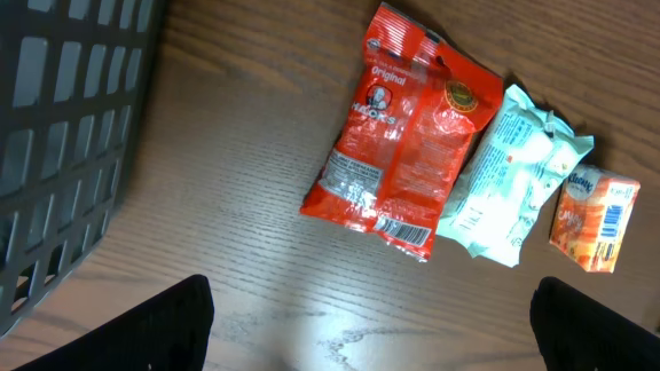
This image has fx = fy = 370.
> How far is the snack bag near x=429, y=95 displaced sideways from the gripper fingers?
Right by 4.2 cm
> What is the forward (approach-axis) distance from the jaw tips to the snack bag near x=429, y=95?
18.2 cm
